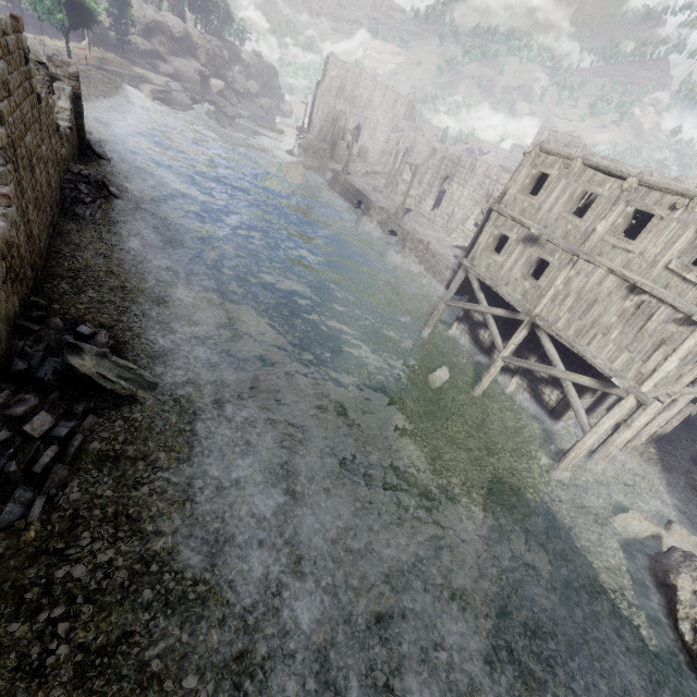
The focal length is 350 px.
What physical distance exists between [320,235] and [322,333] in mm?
14434

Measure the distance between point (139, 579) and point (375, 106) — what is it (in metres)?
78.7

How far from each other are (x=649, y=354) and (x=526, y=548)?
742 centimetres

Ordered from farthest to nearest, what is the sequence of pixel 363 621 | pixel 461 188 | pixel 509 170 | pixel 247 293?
1. pixel 509 170
2. pixel 461 188
3. pixel 247 293
4. pixel 363 621

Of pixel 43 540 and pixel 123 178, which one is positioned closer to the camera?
pixel 43 540

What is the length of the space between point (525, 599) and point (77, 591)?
10521 mm

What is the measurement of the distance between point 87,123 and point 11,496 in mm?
36091

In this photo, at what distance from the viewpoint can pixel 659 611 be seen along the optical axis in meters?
9.98

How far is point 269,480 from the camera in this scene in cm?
988

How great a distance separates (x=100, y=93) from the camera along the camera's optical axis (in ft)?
128

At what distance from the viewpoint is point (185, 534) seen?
25.6 feet

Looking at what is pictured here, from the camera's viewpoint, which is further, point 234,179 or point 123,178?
point 234,179

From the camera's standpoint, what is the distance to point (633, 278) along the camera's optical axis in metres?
11.7

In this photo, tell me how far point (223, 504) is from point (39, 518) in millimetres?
3538

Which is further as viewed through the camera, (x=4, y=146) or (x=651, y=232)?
(x=651, y=232)

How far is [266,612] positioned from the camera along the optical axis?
729 centimetres

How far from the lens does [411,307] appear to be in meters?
22.7

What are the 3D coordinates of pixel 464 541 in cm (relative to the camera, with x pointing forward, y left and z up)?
(1042, -347, -578)

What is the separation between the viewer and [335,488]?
1048cm

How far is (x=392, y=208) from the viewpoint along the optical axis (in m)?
36.1

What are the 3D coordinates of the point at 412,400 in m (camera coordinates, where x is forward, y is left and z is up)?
(15.26, -2.79, -2.26)

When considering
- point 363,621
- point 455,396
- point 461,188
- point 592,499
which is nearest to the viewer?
point 363,621

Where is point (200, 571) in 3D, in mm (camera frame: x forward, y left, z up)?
(7352, 3113, -4698)
